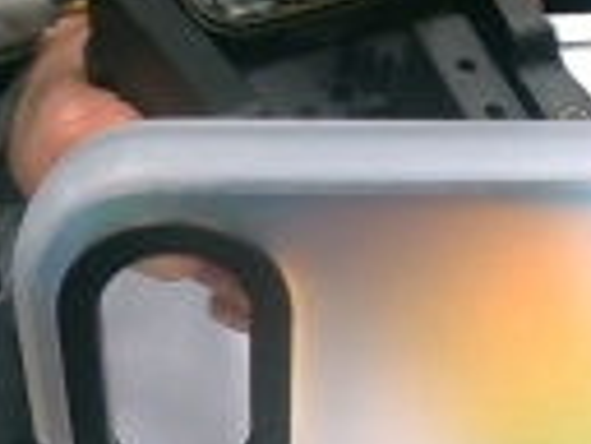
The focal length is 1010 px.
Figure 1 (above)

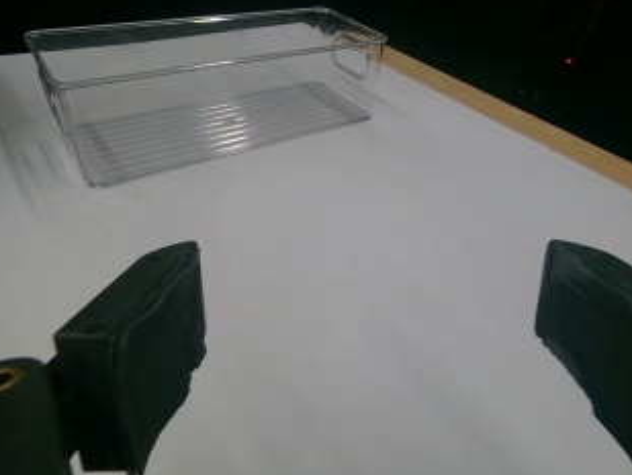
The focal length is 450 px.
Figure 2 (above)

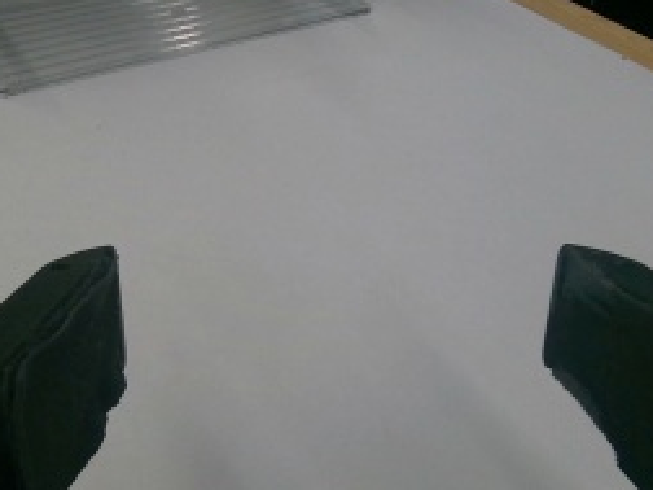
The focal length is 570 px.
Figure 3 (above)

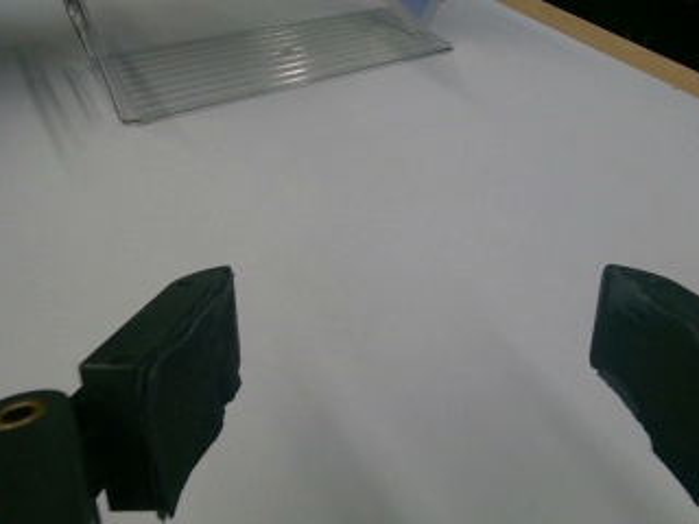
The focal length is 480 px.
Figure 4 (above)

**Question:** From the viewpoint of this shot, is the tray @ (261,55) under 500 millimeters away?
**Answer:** Yes.

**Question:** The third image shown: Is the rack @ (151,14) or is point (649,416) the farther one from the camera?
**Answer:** The rack @ (151,14) is the more distant one.

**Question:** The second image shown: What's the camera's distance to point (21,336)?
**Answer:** It's about 217 millimeters away.

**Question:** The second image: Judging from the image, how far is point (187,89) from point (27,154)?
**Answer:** Looks like 128 millimeters.

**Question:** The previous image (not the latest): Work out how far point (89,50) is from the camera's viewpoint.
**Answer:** Somewhere near 308 millimeters.

